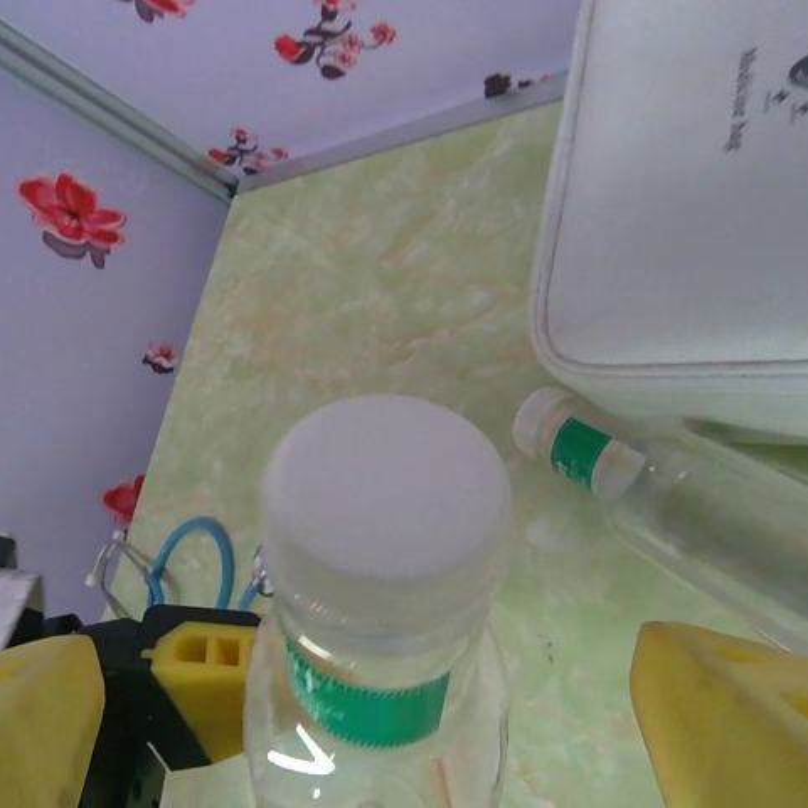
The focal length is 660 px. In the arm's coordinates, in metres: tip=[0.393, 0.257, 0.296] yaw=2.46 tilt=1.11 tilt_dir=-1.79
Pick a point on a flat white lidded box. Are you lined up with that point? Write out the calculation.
Flat white lidded box: pixel (736, 202)
Where the gripper would land, going straight down: (385, 664)
Gap right in the picture ≈ 0.050 m
Gap up in the picture ≈ 0.183 m
Picture right, in the arm's axes = (cos(yaw), sin(yaw)) = (cos(2.46), sin(2.46)) = (-0.777, 0.630)
Picture up, in the arm's axes = (-sin(yaw), cos(yaw)) = (-0.630, -0.777)
Move = gap right × picture right + gap up × picture up = 0.050 × (-0.777, 0.630) + 0.183 × (-0.630, -0.777) = (-0.154, -0.111) m
Goal = tip + move = (0.393, 0.257) + (-0.154, -0.111) = (0.239, 0.146) m
Length of the move = √((-0.154)² + (-0.111)²) = 0.190 m
Lined up (within 0.02 m)? 0.190 ≥ 0.02, so no
